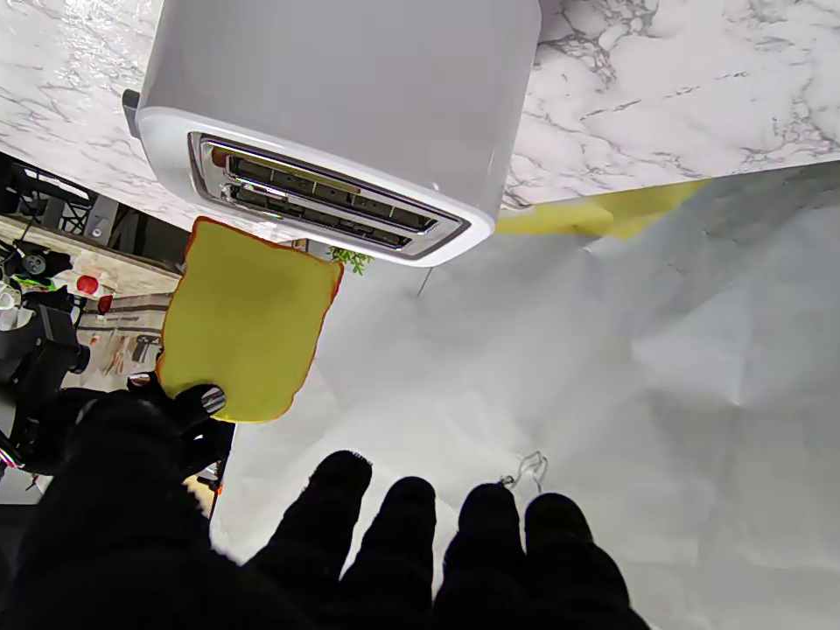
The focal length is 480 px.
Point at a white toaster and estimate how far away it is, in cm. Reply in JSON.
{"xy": [326, 116], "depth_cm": 24.7}
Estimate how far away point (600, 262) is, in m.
0.822
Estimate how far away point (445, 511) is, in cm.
86.6
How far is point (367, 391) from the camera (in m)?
0.969
